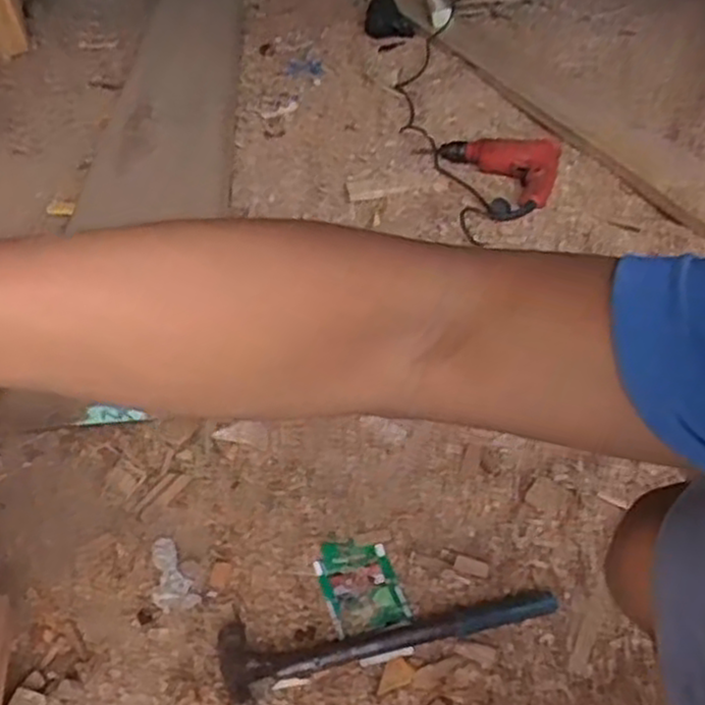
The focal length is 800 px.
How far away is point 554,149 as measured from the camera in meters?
1.572

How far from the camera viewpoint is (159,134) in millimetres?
1709

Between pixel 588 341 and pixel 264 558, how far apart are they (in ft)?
2.280

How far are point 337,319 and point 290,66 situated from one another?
2.086 metres

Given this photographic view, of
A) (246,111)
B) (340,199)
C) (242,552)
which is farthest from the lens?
(246,111)

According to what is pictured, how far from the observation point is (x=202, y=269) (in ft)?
0.883

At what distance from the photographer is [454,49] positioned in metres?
2.180

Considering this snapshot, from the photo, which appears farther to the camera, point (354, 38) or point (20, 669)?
point (354, 38)

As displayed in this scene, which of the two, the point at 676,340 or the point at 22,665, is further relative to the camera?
the point at 22,665

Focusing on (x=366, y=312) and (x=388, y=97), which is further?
(x=388, y=97)

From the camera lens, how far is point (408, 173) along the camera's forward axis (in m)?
1.615

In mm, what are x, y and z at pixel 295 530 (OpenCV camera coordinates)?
(-65, 205, 918)

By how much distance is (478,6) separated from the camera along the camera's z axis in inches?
97.46

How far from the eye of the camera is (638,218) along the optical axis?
139.6cm

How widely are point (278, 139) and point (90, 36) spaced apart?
3.906ft

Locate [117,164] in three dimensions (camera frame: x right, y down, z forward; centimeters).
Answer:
(-51.4, -41.1, 174.5)

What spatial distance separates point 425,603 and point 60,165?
1.328 m

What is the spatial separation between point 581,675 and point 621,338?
0.627m

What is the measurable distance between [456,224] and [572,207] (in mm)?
218

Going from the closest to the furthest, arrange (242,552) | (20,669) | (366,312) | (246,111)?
(366,312) < (20,669) < (242,552) < (246,111)

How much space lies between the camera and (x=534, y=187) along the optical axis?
4.918 ft

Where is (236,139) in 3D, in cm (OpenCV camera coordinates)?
(-25.5, -47.0, 176.0)

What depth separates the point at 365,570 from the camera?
0.875m
